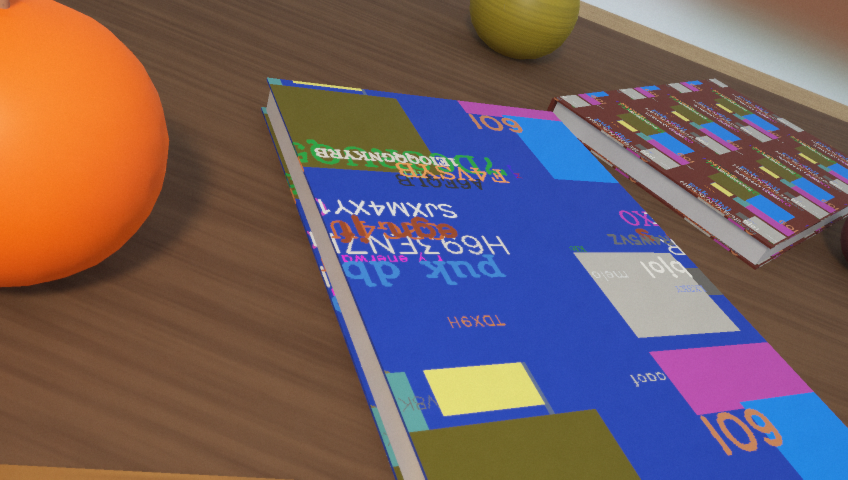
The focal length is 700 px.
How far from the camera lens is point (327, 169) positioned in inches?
8.84

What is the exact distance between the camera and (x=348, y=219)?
20.6cm

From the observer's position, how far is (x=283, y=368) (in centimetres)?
17.3

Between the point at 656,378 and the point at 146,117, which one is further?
the point at 656,378

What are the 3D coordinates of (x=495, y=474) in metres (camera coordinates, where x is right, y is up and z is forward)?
(0.015, -0.050, 0.149)

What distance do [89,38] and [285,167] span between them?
9.7 cm

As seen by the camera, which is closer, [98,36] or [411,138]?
[98,36]

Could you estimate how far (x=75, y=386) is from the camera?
5.96 inches

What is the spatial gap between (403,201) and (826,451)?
14.0 cm

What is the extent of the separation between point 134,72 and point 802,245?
30.0 cm

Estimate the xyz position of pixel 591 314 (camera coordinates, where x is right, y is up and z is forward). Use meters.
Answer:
(0.050, -0.022, 0.206)

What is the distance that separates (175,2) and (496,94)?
162mm

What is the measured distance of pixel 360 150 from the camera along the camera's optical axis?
0.790 feet

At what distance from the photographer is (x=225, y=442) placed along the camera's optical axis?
5.98 inches

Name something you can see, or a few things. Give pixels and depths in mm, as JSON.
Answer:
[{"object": "book", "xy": [716, 162], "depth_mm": 344}]

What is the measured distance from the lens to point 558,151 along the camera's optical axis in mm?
291

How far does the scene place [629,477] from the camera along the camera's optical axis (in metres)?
0.160

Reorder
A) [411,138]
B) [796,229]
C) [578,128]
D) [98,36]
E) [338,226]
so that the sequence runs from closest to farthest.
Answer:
[98,36]
[338,226]
[411,138]
[796,229]
[578,128]
